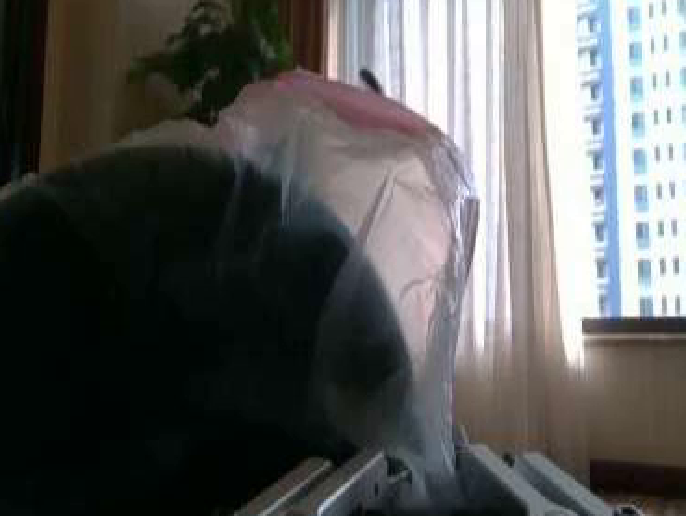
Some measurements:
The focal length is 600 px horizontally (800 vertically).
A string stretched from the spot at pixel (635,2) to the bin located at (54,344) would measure 10 ft.
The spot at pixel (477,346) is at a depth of 9 ft.
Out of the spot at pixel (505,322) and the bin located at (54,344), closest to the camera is the bin located at (54,344).
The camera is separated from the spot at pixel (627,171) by 9 ft.
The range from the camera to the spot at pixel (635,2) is 9 ft.
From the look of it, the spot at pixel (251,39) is 8 ft from the camera.
